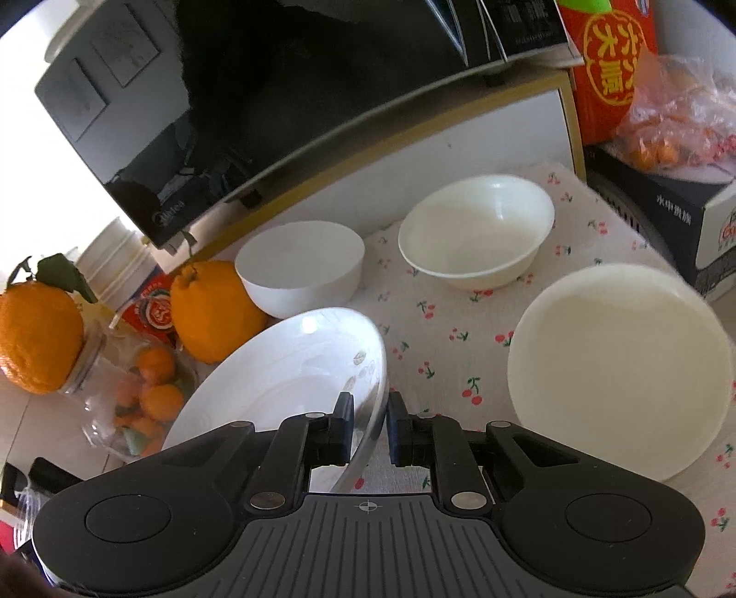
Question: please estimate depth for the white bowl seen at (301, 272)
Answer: ~285 millimetres

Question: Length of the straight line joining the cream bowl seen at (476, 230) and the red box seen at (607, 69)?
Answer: ~397 millimetres

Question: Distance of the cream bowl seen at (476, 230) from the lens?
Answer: ~273 millimetres

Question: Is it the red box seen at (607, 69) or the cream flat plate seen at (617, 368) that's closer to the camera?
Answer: the cream flat plate

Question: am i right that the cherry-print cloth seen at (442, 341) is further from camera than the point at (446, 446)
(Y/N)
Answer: Y

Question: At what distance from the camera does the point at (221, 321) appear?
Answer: ~280 millimetres

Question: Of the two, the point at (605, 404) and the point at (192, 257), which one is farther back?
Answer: the point at (192, 257)

